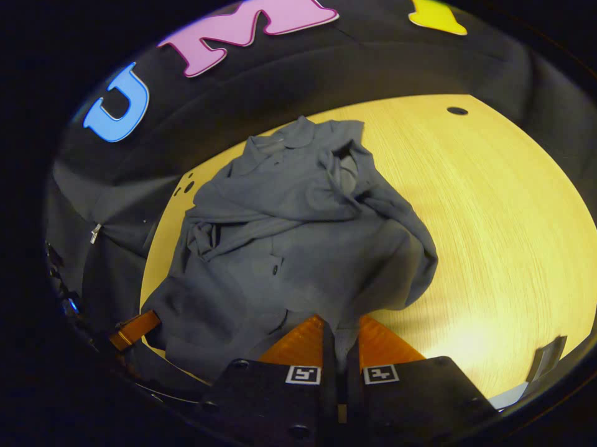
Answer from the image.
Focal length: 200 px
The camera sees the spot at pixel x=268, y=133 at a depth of 22.0 inches.
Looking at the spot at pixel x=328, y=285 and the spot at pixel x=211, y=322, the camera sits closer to the spot at pixel x=328, y=285.
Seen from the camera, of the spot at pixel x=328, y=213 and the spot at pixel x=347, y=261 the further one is the spot at pixel x=328, y=213.
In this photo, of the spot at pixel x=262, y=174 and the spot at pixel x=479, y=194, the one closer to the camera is the spot at pixel x=479, y=194.
